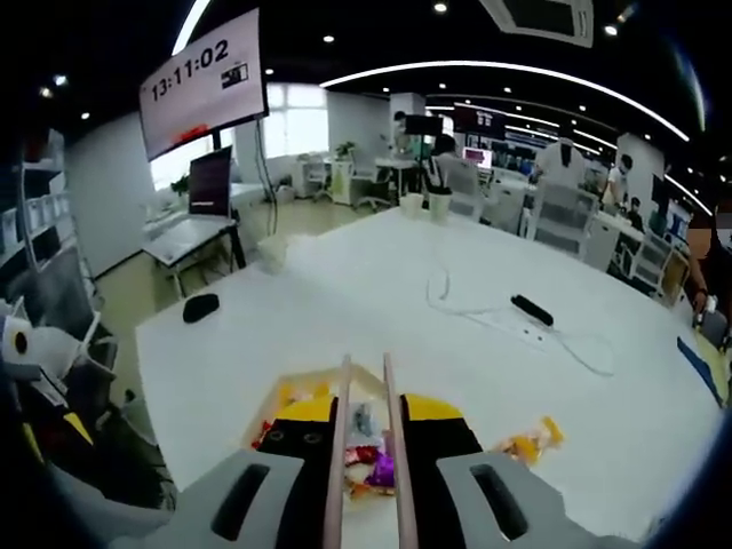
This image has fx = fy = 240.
[INFO] point [285, 151] camera range: 164.8 in
[INFO] point [474, 366] depth value: 13.7 in
[INFO] point [534, 344] depth from viewpoint: 14.7 in
[INFO] est. distance point [527, 166] to point [534, 344]: 226.4 in
[INFO] point [365, 94] depth from viewpoint: 183.3 in
[INFO] point [407, 247] distance from lens: 28.3 in
[INFO] point [527, 166] vs point [578, 293] nearer camera: Point [578, 293]
[INFO] estimated 3D distance, point [365, 94] to point [474, 366]: 255.0 in
